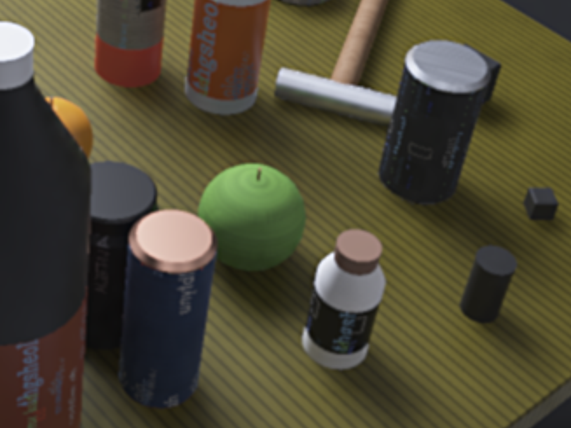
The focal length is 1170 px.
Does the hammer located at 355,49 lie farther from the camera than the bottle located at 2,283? Yes.
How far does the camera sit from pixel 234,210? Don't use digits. Eighty-three centimetres.
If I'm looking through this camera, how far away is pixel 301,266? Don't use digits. Eighty-nine centimetres.
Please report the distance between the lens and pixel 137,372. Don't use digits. Seventy-five centimetres.
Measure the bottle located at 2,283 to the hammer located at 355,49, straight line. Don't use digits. Fifty-eight centimetres.
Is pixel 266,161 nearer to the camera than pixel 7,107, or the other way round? Pixel 7,107.
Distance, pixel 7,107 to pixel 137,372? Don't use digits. Twenty-seven centimetres.
